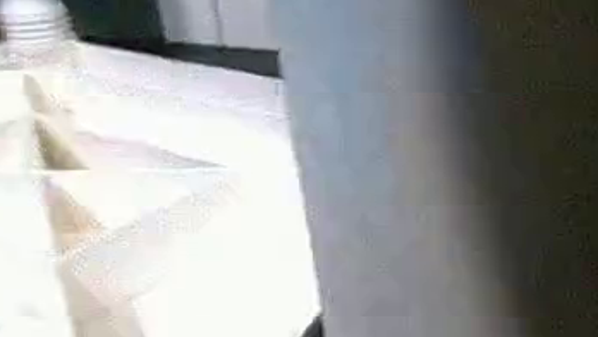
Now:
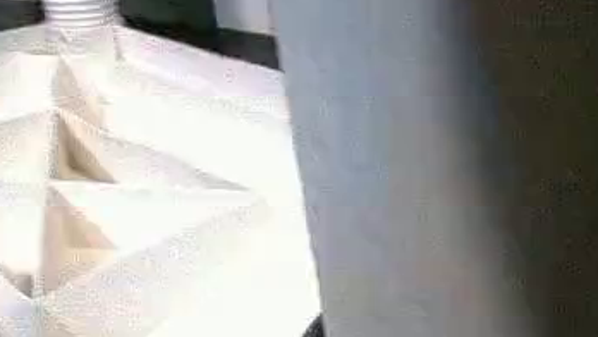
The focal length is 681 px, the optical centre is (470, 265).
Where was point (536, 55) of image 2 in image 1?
on the gripper
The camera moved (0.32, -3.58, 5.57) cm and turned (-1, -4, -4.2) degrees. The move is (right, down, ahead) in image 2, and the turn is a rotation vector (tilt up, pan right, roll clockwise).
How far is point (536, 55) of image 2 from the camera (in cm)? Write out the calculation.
In image 1: it moves with the camera, so can't triangulate
Depth ≈ 3.8 cm
